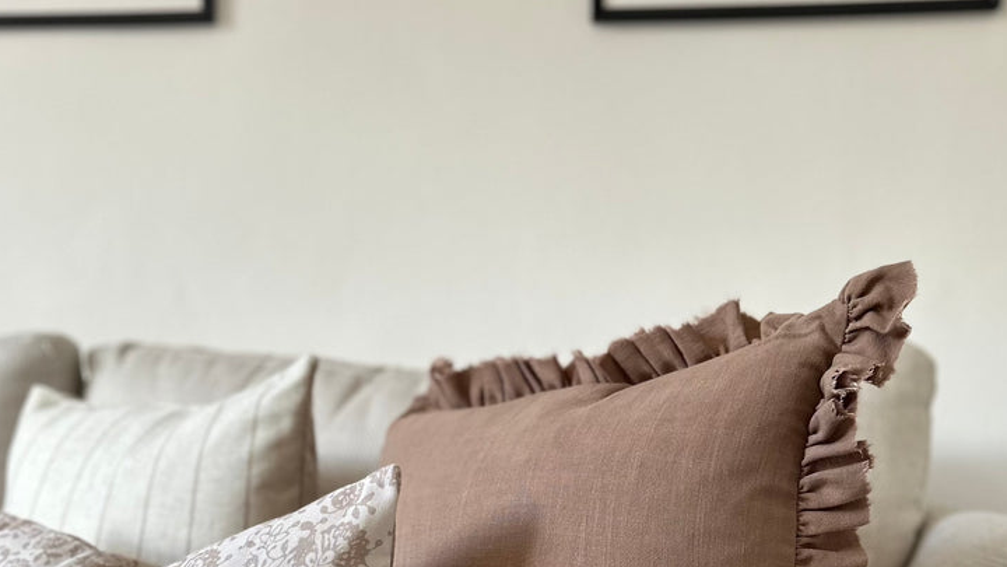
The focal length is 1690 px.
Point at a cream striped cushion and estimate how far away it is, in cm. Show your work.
Pixel: (164, 465)
Edges: (7, 485), (312, 448)
Apparent span = √((312 - 7)² + (485 - 448)²) = 307 px
True span ≈ 34.2 cm
Depth = focal length × true span / apparent span = 1690 × 34.2 / 307 = 188.3 cm
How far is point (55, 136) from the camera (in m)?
2.580
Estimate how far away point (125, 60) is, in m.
2.542
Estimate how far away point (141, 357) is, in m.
2.263
